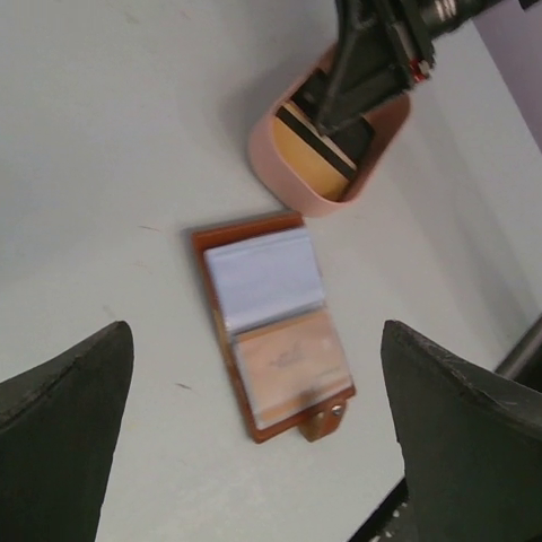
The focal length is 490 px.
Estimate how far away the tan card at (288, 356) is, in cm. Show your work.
Actual size ~ 6.8 cm
Edge pixels: (278, 322), (305, 408)
Size in pixels = sqrt((305 - 278)**2 + (408 - 322)**2) = 90 px
Depth = focal length * actual size / size in pixels = 490 * 6.8 / 90 = 37.0 cm
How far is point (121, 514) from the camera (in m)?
0.293
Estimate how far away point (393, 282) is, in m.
0.460
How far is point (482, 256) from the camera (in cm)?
54.1
